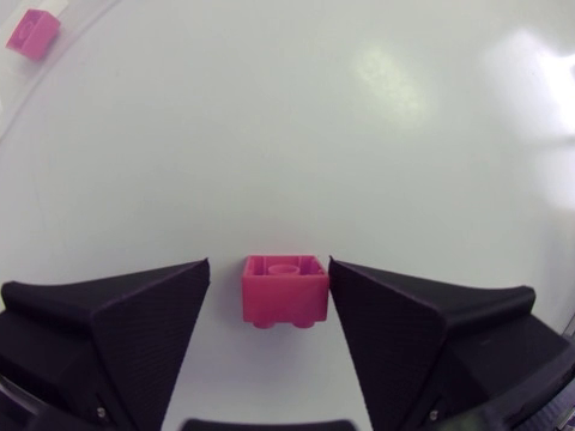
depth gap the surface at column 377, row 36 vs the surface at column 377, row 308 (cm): 5.1
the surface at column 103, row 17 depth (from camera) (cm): 10.5
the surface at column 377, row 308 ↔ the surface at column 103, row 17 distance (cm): 20.5
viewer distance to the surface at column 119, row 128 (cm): 11.5
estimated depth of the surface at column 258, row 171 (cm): 12.2
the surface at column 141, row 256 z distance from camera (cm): 12.2
